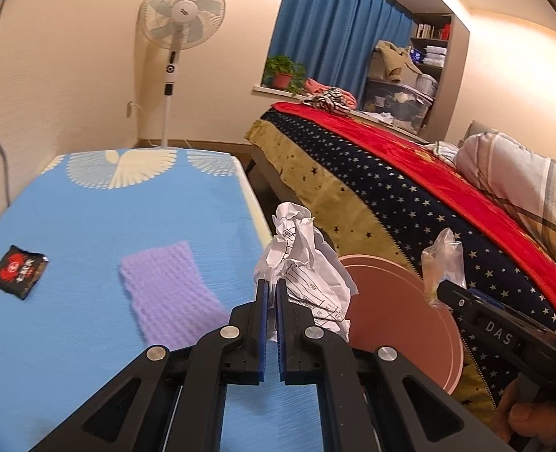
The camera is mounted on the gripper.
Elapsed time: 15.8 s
Which lies at the greater depth: the blue table at pixel (80, 215) or the crumpled white printed paper at pixel (303, 268)? -> the blue table
Measured from the camera, is the spot at pixel (399, 314) farther than pixel (425, 338)? Return a boolean. -> true
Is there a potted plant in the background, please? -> Yes, there is.
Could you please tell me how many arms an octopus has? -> Eight arms
Estimate how far from the lens the purple knitted cloth at pixel (168, 288) is. -> about 208 mm
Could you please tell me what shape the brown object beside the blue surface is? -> It is round, like a disc or a shallow bowl.
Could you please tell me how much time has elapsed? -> 15.8 s
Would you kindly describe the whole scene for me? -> A black gripper holds a crumpled white piece over a room with a blue-covered table, where a purple cloth and a small dark packet lie. To the right is a long surface draped in patterned fabric with a red band, and a hand is holding another black tool. In the background there are a fan, a potted plant, blue curtains and shelves.
How far away does pixel (208, 191) sit from the point where this was shot? -> about 387 mm
